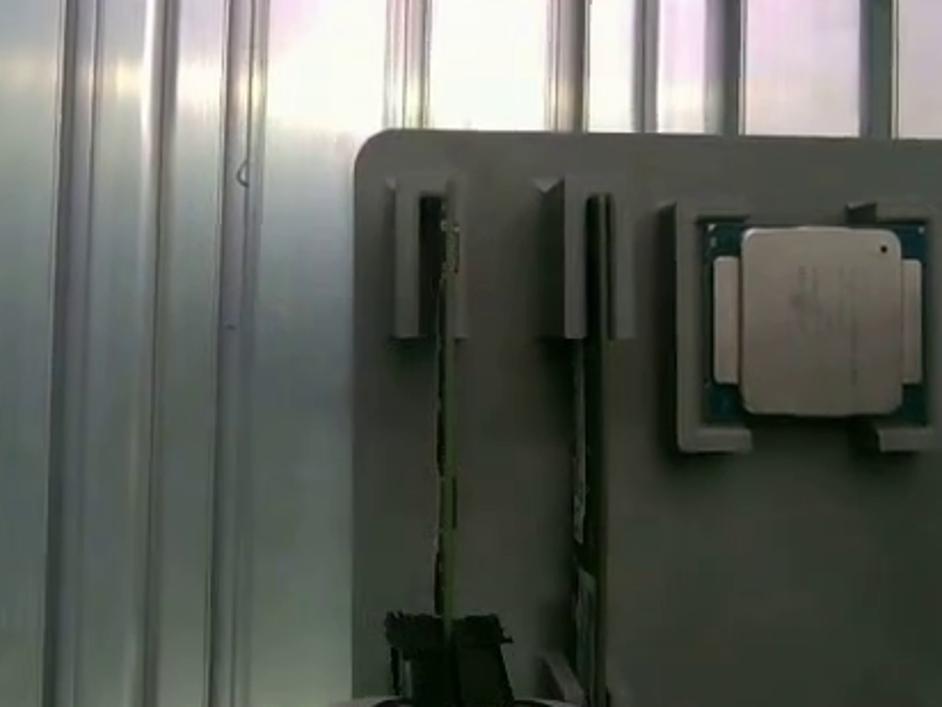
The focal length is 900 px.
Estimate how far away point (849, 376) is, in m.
0.203
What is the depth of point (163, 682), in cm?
21.5
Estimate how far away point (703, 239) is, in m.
0.205
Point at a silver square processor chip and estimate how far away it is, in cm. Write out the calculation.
Position in the image: (819, 287)
Opposite edges: (820, 227), (820, 415)
Span in the image = 415 - 227 = 188 px
Real span ≈ 4.2 cm
Depth = focal length · real span / span in the image = 900 · 4.2 / 188 = 20.1 cm
